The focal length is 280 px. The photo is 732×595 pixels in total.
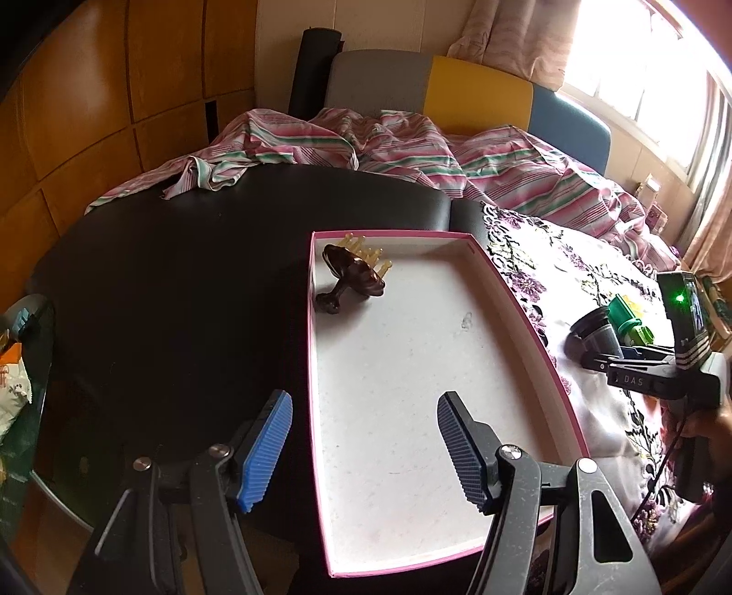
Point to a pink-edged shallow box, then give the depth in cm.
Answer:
(412, 389), 20.6 cm

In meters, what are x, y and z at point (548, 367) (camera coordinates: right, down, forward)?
(0.153, 0.039, 0.195)

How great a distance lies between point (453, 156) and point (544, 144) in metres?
0.357

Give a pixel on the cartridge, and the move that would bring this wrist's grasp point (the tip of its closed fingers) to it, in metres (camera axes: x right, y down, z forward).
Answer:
[595,332], offset (0.252, -0.021, 0.098)

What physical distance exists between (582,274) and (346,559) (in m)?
0.494

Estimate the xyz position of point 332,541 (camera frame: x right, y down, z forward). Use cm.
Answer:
(-1.9, 13.3, 13.0)

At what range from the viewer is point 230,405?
0.190m

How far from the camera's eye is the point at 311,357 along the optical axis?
0.198 metres

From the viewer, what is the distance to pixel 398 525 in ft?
0.457

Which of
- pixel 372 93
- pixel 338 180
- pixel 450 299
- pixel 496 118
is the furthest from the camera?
pixel 372 93

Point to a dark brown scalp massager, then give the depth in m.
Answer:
(352, 275), 0.222 m

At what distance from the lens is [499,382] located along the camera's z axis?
212mm

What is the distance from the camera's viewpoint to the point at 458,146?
65.7cm

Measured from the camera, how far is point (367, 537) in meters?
0.133

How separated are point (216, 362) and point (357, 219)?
0.267 meters

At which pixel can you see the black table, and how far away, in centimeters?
(160, 298), 25.5 centimeters

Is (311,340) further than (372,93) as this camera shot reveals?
No

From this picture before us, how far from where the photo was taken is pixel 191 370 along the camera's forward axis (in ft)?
0.674

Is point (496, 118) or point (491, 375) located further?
point (496, 118)

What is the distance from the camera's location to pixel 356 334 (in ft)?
0.775

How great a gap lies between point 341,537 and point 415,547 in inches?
1.83
